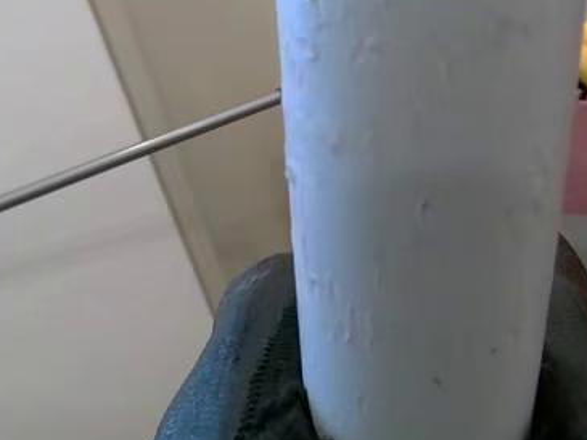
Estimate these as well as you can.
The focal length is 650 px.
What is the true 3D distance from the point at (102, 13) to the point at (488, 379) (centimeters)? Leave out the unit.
91.3
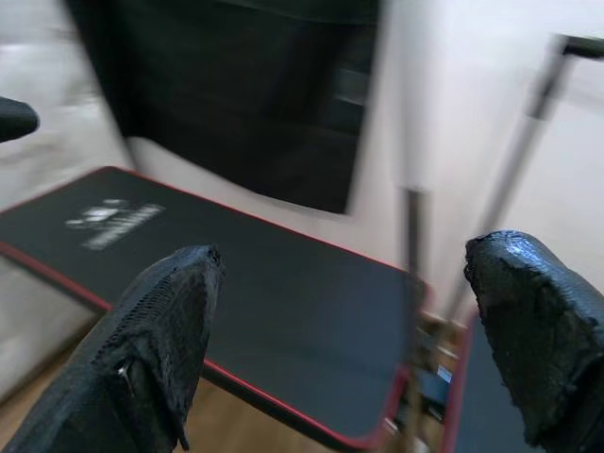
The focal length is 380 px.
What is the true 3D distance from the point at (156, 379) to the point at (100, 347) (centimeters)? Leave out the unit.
1.1
